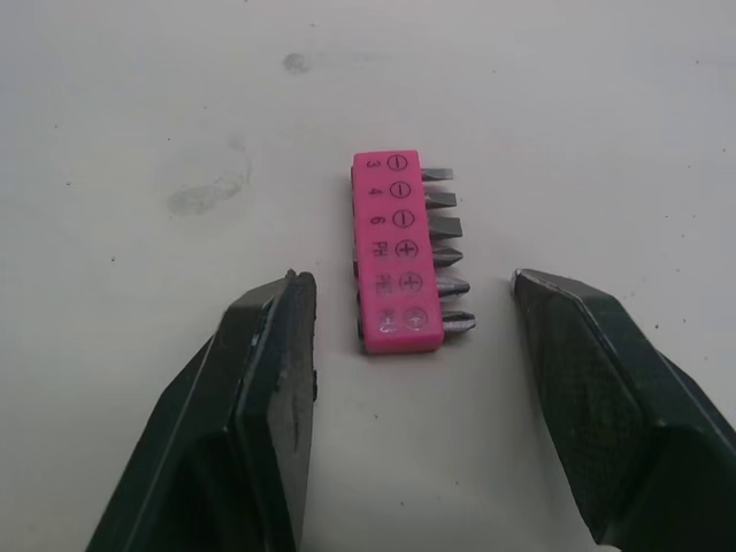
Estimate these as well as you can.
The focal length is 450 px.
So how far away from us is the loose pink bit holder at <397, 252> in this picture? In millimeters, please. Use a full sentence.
The z-distance from the camera to the loose pink bit holder at <397, 252> is 96 mm.

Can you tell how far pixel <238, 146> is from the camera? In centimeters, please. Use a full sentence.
The estimated depth of pixel <238, 146> from the camera is 12.5 cm.

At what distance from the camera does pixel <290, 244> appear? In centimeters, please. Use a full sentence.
Pixel <290, 244> has a depth from the camera of 10.9 cm.

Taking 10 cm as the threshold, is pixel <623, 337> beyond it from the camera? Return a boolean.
False

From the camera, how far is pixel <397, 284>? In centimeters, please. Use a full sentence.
The estimated depth of pixel <397, 284> from the camera is 9.3 cm.

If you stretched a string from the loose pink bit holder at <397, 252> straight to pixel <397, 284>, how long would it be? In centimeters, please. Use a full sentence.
The loose pink bit holder at <397, 252> and pixel <397, 284> are 0.7 cm apart.

